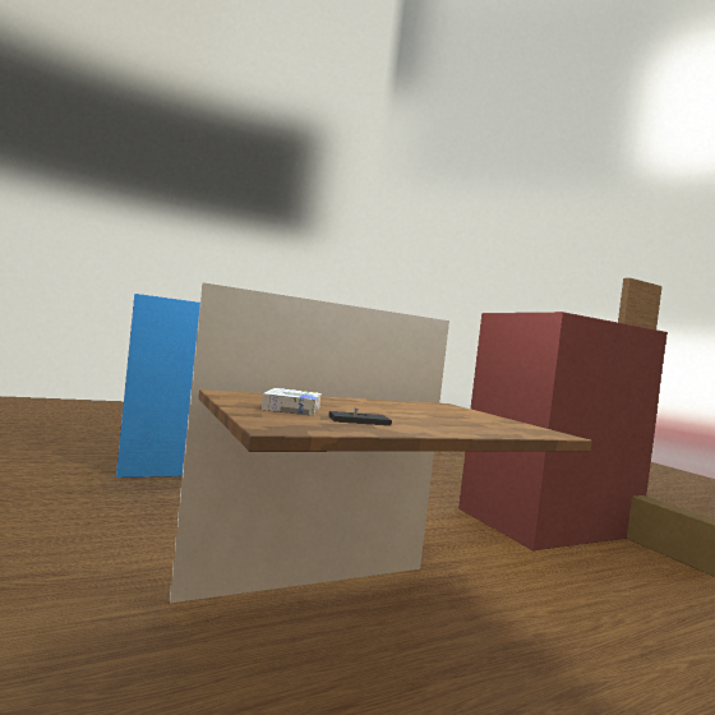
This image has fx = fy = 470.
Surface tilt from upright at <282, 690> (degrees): 90
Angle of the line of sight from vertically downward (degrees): 89
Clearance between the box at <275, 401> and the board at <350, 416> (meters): 0.035
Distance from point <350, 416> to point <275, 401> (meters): 0.189
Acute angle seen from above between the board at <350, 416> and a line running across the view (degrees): 14
